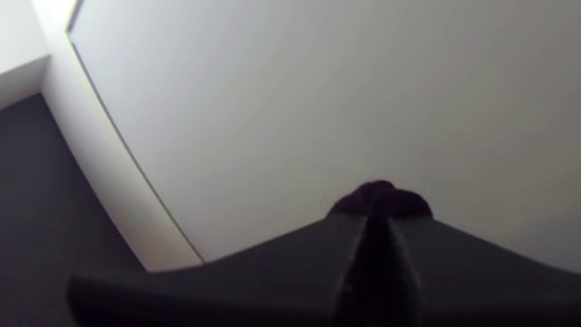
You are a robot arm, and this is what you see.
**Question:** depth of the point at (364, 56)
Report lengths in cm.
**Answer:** roughly 71.0 centimetres

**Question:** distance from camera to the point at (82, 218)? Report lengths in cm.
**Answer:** roughly 175.7 centimetres

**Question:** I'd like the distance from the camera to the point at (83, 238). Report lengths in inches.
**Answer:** roughly 68.1 inches

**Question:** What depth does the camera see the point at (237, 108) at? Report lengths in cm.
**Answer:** roughly 96.4 centimetres

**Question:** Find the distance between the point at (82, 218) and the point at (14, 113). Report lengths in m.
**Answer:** roughly 0.552 metres

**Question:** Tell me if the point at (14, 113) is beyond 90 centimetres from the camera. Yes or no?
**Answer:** yes

